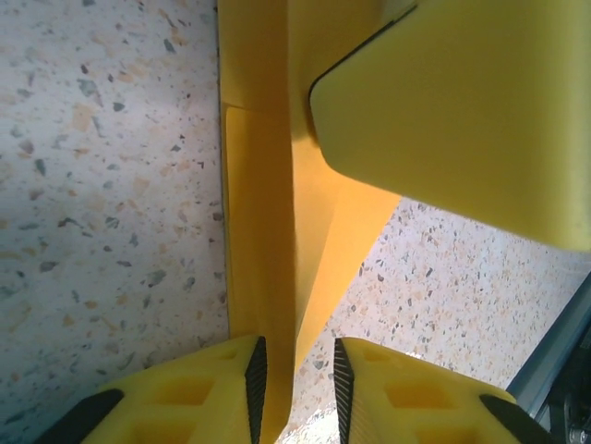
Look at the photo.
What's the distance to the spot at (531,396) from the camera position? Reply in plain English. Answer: The spot at (531,396) is at a depth of 24.3 cm.
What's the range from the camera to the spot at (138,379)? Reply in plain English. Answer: The spot at (138,379) appears at a camera distance of 6.6 cm.
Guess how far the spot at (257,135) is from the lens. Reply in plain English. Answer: The spot at (257,135) sits 8.8 cm from the camera.
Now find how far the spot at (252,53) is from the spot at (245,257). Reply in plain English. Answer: The vector from the spot at (245,257) to the spot at (252,53) has a length of 5.0 cm.
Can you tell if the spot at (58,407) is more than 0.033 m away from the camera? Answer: Yep
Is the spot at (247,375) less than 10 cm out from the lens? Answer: Yep
